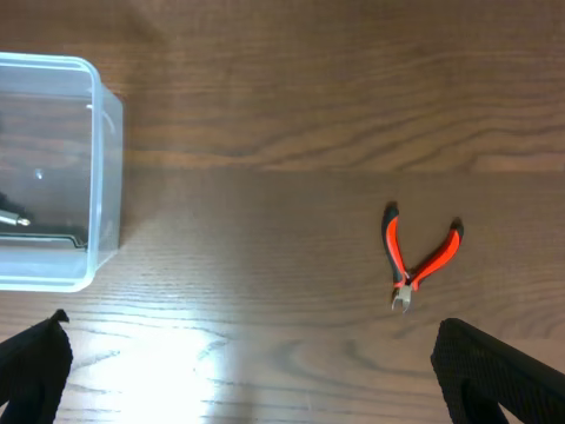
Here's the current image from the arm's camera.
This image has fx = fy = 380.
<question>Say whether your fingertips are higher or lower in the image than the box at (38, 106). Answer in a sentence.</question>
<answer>In the image, the fingertips appear lower than the box at (38, 106).</answer>
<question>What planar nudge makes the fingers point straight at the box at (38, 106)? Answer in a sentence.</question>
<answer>The move is 21.9 centimetres to the left and 0.6 centimetres up.</answer>
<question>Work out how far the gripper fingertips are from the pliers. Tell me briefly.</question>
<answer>Roughly 35.1 centimetres.</answer>
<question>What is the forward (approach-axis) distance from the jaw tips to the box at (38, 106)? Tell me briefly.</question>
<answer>Estimated 32.6 centimetres.</answer>
